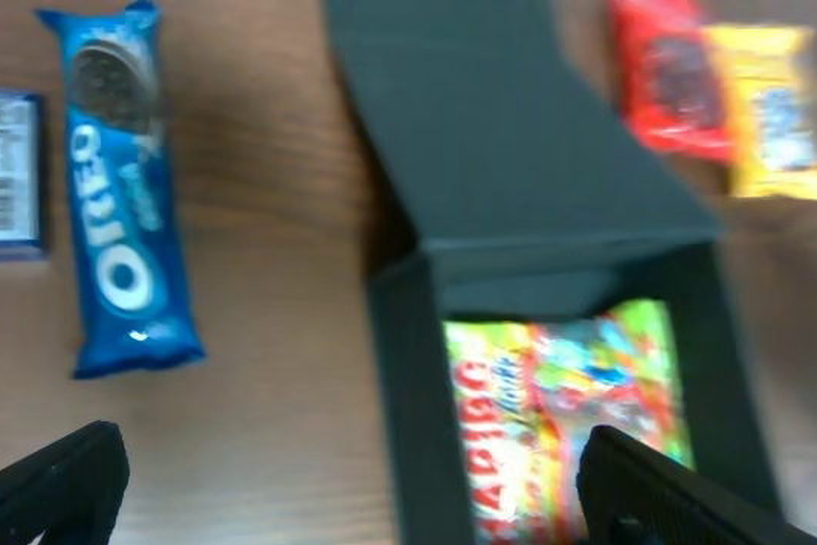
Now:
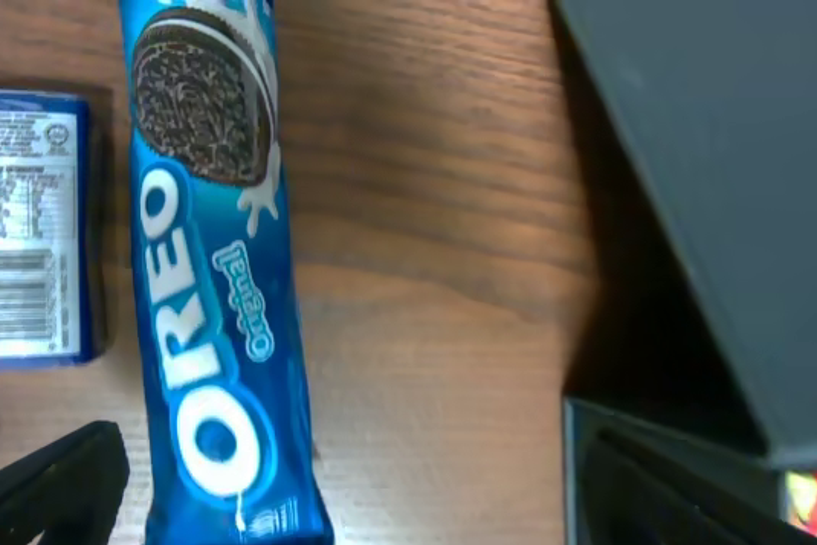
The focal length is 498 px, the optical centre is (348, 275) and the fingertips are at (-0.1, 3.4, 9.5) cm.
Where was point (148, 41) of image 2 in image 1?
[79, 57]
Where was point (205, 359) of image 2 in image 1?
[115, 229]
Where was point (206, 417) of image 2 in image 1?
[116, 262]
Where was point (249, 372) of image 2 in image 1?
[145, 237]
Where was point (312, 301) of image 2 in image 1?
[189, 224]
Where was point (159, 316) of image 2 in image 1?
[84, 206]
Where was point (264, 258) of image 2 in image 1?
[153, 176]
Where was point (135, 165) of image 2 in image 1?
[69, 123]
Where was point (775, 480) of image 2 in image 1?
[428, 261]
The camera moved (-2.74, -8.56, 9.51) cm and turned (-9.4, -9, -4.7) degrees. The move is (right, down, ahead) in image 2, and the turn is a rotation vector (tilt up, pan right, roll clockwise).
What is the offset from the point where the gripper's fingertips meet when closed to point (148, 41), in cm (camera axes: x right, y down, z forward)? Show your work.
In image 1: (79, 57)
Lens distortion: small
Without the rotation = (79, 57) rotated by (9.4, 9, 4.7) degrees = (176, -49)
Shift in y = -49 - 41 = -90 px
Pixels from centre = -49 - 275 = -324 px
Depth = (focal length * move down - pixels from centre * move ahead) / shift = (498 * (-8.56) - (-324) * 9.51) / (-90) = (-4262.88 - (-3081.24)) / (-90) = -1181.64 / (-90) = 13.1 cm
Right of the camera = (x - centre x) * depth / focal length = (148 - 348) * 13.1 / 498 = -5.3 cm
Down from the camera = (y - centre y) * depth / focal length = (41 - 275) * 13.1 / 498 = -6.2 cm
Offset = (right, down, depth) - fingertips = (-5.3, -6.2, 13.1) - (-0.1, 3.4, 9.5) = (-5.2, -9.6, 3.6) cm
Between the fingers? no
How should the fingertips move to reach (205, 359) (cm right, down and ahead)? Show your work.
In image 1: (115, 229)
Lens distortion: small
Without the rotation = (115, 229) rotated by (9.4, 9, 4.7) degrees = (207, 134)
Shift in y = 134 - 359 = -225 px
Pixels from centre = 134 - 275 = -141 px
Depth = (focal length * move down - pixels from centre * move ahead) / shift = (498 * (-8.56) - (-141) * 9.51) / (-225) = (-4262.88 - (-1340.91)) / (-225) = -2921.97 / (-225) = 13.0 cm
Right of the camera = (x - centre x) * depth / focal length = (205 - 348) * 13.0 / 498 = -3.7 cm
Down from the camera = (y - centre y) * depth / focal length = (359 - 275) * 13.0 / 498 = 2.2 cm
Offset = (right, down, depth) - fingertips = (-3.7, 2.2, 13.0) - (-0.1, 3.4, 9.5) = (-3.6, -1.2, 3.5) cm
Between the fingers? no
